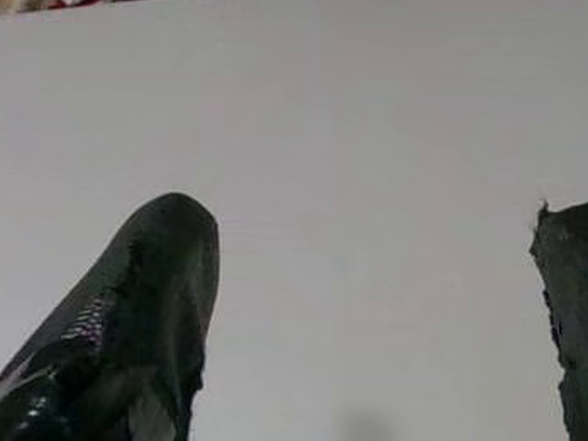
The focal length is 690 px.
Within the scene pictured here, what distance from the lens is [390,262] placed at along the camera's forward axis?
289 mm

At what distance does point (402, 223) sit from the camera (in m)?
0.312

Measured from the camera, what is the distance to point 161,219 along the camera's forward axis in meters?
0.088

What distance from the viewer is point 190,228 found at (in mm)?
91

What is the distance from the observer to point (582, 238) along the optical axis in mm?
82

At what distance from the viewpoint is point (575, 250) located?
83 mm

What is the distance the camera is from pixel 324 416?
229 mm

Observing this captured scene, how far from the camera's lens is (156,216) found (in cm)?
9.0

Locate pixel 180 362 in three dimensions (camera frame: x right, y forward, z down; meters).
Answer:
(-0.013, 0.081, 0.016)

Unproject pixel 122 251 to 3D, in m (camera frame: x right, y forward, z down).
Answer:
(-0.019, 0.080, 0.003)

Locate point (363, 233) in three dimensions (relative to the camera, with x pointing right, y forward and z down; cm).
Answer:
(3.1, 30.9, 0.5)

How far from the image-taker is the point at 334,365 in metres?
0.246
